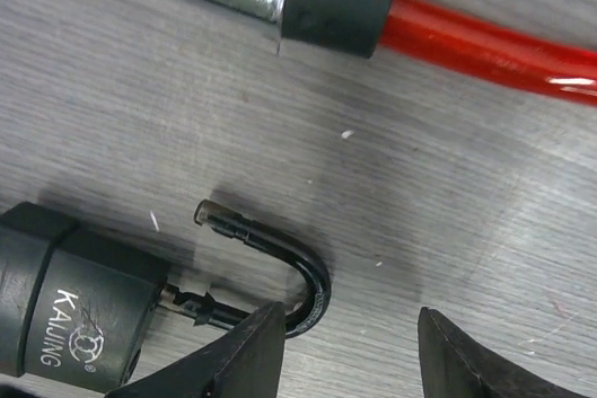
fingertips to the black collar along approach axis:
1.8 cm
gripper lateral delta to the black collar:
Left 0.2 cm
